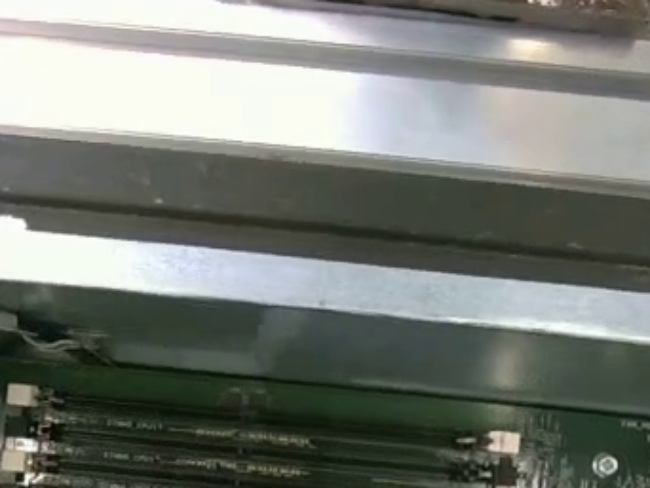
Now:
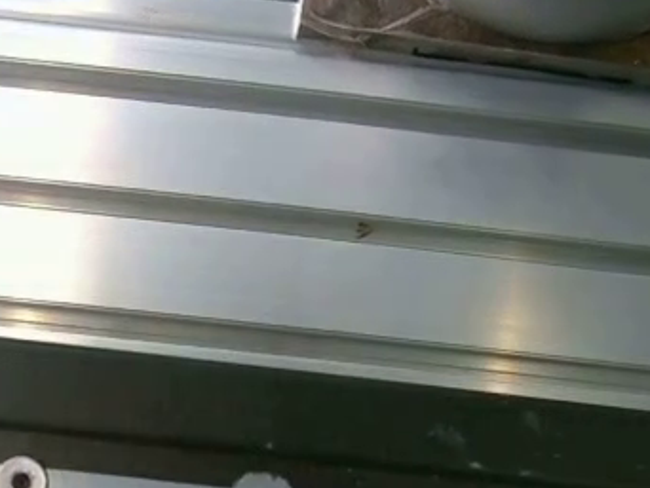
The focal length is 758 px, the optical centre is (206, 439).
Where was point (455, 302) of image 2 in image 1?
hidden
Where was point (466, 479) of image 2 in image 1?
[158, 216]
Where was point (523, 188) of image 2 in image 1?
[419, 119]
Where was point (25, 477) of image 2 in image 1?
out of view
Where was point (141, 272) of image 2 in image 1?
hidden
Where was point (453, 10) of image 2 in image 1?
out of view
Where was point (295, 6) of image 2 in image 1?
out of view
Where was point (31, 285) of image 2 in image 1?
out of view
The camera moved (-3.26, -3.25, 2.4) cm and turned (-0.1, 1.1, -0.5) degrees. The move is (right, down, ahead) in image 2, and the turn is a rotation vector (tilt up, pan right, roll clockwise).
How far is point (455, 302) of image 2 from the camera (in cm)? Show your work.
Match in image 1: hidden, so can't triangulate
Depth by eye ≈ 25.1 cm
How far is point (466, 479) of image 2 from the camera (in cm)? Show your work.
Match in image 1: (158, 216)
Lens distortion: small
With the camera's turn undone = (158, 216) rotated by (0.1, -1.1, 0.5) degrees = (145, 214)
Parallax in x = 145 - 466 = -321 px
Pixels from centre = 145 - 206 = -61 px
Depth = (focal length · move right - pixels from centre · move ahead) / parallax = (758 · (-3.26) - (-61) · 2.4) / (-321) = (-2471.08 - (-146.4)) / (-321) = -2324.68 / (-321) = 7.2 cm
